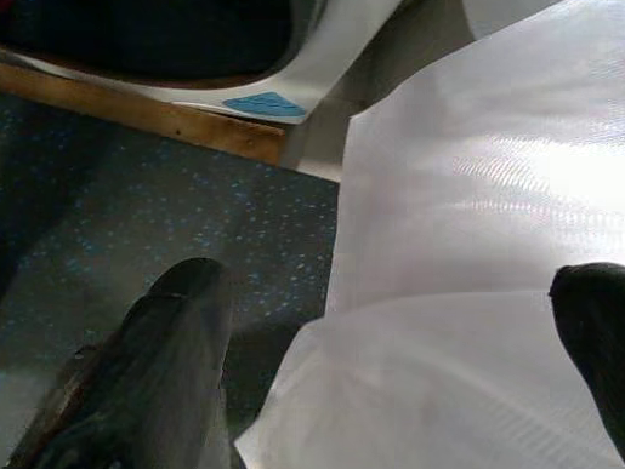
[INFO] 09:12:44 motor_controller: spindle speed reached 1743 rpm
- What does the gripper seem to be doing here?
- Possibly handling a thin white sheet
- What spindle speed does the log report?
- 1743 rpm
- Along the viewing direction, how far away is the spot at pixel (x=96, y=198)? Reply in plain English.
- Measured from the camera, the spot at pixel (x=96, y=198) is 58.7 cm away.
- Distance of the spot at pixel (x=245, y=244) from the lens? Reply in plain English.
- The spot at pixel (x=245, y=244) lies at roughly 62.4 cm from the camera.
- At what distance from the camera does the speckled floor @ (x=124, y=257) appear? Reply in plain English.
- Looking through the camera, the speckled floor @ (x=124, y=257) is about 59.9 cm away.
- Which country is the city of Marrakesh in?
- Morocco
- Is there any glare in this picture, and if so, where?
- Yes, on the white sheet at right
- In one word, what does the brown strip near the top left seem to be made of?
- Wood
